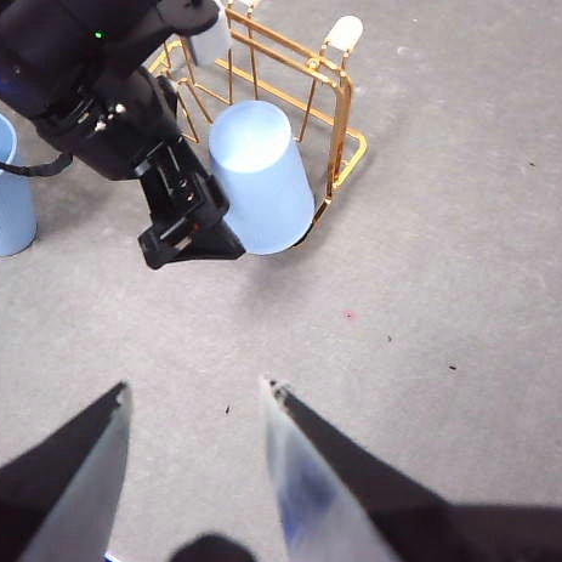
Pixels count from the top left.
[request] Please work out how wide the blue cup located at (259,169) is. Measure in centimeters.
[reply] 5.1 centimetres.
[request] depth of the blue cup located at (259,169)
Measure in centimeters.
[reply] 31.4 centimetres.
